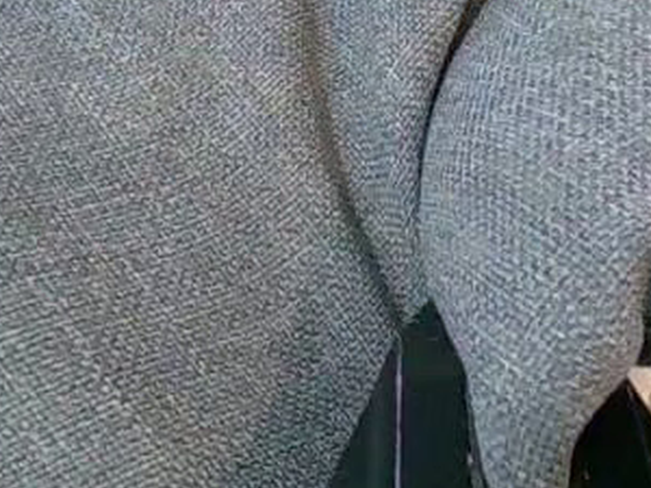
As far as I can tell, the point at (378, 304) is 11.2 centimeters from the camera.
The direct distance between the point at (274, 263) and the point at (417, 61) works out to 3.1 centimeters.
The range from the camera to the point at (417, 61) is 10.8 centimeters.
